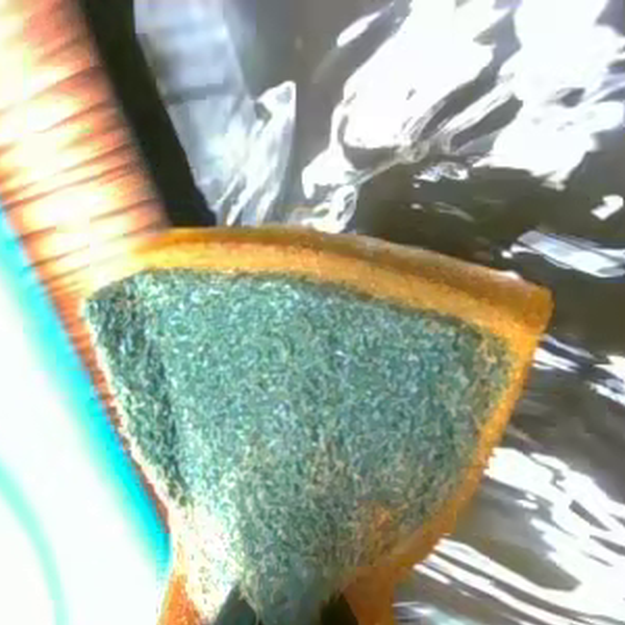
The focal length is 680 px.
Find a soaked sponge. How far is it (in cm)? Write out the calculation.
Position in the image: (305, 392)
Edge pixels: (150, 480), (498, 341)
Apparent span = sqrt((498 - 150)**2 + (480 - 341)**2) = 375 px
True span ~ 5.5 cm
Distance = focal length * true span / apparent span = 680 * 5.5 / 375 = 10.0 cm
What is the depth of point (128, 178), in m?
0.17
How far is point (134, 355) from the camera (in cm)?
10.0
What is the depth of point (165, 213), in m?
0.17
